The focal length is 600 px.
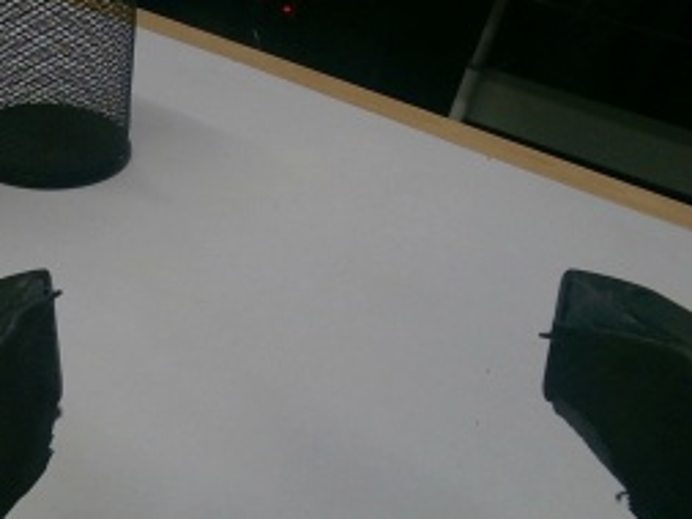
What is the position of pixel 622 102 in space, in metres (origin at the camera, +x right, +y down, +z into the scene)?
(0.675, -0.391, 1.595)

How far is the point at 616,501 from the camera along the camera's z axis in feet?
0.660

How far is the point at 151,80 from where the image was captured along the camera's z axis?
38.7 cm

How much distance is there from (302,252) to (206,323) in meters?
0.067

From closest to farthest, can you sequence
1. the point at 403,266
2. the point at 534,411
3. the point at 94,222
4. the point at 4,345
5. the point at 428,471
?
the point at 4,345 < the point at 428,471 < the point at 534,411 < the point at 94,222 < the point at 403,266

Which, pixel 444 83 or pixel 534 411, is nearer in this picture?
pixel 534 411

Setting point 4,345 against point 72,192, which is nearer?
point 4,345

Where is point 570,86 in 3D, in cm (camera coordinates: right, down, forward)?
(56.1, -44.2, 161.5)

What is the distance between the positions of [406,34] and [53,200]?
1.558m

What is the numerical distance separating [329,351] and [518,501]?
77mm

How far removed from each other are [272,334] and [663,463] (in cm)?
15.8

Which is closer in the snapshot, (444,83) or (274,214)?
(274,214)

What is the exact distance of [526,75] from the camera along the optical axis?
1.631 m

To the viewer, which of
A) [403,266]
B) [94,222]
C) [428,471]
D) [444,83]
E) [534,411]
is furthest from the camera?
[444,83]

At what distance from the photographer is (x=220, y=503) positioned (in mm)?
162

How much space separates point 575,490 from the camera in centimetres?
20.1

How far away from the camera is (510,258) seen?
309mm

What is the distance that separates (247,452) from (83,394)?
0.055m

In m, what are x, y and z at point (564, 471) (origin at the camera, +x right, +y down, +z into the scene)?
(0.070, 0.069, 0.206)

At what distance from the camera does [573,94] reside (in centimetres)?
162.0

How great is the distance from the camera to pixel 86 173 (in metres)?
0.265

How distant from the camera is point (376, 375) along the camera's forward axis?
219mm

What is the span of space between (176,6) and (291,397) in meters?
1.516
